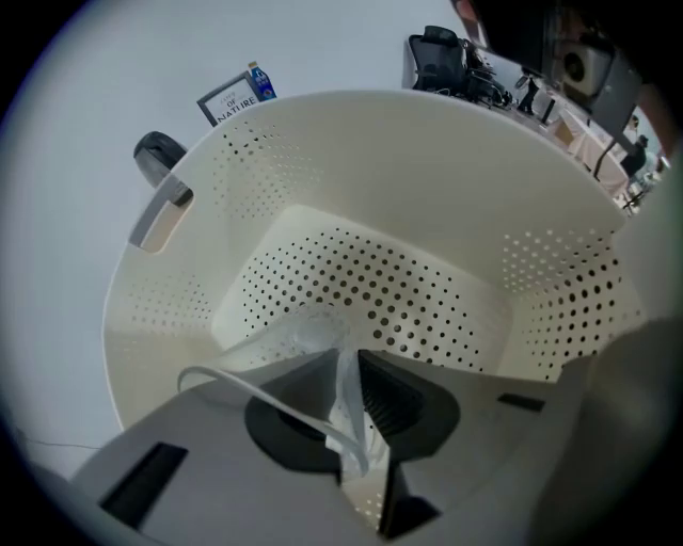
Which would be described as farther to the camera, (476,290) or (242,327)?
(242,327)

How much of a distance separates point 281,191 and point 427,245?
0.200 metres

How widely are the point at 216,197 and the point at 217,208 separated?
0.040ft

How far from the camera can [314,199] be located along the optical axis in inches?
7.72

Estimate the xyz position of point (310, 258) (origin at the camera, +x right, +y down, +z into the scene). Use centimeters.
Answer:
(-4.1, -1.8, 19.4)

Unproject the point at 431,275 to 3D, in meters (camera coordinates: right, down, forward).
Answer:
(0.097, 0.003, 0.165)

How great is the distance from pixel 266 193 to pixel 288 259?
0.095 m

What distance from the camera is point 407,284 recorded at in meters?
0.167

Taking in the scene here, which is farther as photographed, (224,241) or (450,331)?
(224,241)

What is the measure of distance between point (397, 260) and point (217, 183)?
0.709 feet

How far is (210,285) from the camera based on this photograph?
0.571 feet

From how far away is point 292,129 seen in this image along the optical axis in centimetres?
11.1

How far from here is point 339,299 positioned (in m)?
0.174

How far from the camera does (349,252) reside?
7.45 inches

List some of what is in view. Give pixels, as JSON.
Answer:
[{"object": "cup", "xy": [283, 339]}, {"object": "handle", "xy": [160, 219]}]

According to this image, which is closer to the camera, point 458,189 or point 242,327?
point 458,189

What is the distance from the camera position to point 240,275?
20.3 cm

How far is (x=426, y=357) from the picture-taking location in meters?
0.141
